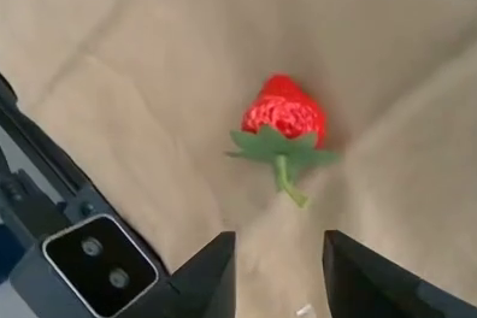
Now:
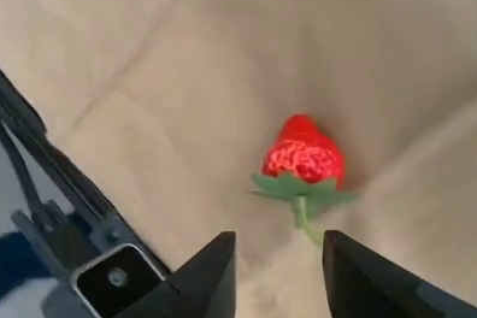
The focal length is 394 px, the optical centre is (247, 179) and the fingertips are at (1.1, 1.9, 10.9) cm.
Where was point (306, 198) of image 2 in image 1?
[286, 158]
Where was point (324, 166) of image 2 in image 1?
[304, 122]
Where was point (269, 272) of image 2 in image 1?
[249, 241]
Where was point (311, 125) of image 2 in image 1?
[291, 84]
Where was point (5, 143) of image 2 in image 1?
out of view
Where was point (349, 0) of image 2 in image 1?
out of view
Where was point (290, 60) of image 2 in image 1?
[270, 20]
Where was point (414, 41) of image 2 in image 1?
out of view
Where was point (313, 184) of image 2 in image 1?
[293, 139]
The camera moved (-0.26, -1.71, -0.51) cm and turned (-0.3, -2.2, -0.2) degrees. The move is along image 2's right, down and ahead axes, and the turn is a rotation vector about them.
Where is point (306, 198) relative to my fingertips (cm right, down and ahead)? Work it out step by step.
In image 1: (286, 158)
Lens distortion: small
Corrected for the turn = (286, 158) rotated by (0.3, 2.2, 0.2) degrees = (301, 156)
Disparity in y = 156 - 198 = -42 px
Pixels from centre = 156 - 179 = -23 px
Depth = (focal length * move down - pixels from centre * move ahead) / disparity = (394 * (-1.71) - (-23) * (-0.51)) / (-42) = (-673.74 - 11.73) / (-42) = -685.47 / (-42) = 16.3 cm
Right of the camera = (x - centre x) * depth / focal length = (306 - 247) * 16.3 / 394 = 2.4 cm
Down from the camera = (y - centre y) * depth / focal length = (198 - 179) * 16.3 / 394 = 0.8 cm
Offset = (right, down, depth) - fingertips = (2.4, 0.8, 16.3) - (1.1, 1.9, 10.9) = (1.3, -1.1, 5.4) cm
Between the fingers? no
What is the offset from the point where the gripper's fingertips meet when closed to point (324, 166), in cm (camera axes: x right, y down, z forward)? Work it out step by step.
In image 1: (304, 122)
Lens distortion: small
Corrected for the turn = (304, 122) rotated by (0.3, 2.2, 0.2) degrees = (320, 120)
Disparity in y = 120 - 166 = -46 px
Pixels from centre = 120 - 179 = -59 px
Depth = (focal length * move down - pixels from centre * move ahead) / disparity = (394 * (-1.71) - (-59) * (-0.51)) / (-46) = (-673.74 - 30.09) / (-46) = -703.83 / (-46) = 15.3 cm
Right of the camera = (x - centre x) * depth / focal length = (324 - 247) * 15.3 / 394 = 3.0 cm
Down from the camera = (y - centre y) * depth / focal length = (166 - 179) * 15.3 / 394 = -0.5 cm
Offset = (right, down, depth) - fingertips = (3.0, -0.5, 15.3) - (1.1, 1.9, 10.9) = (1.9, -2.4, 4.4) cm
Between the fingers? no
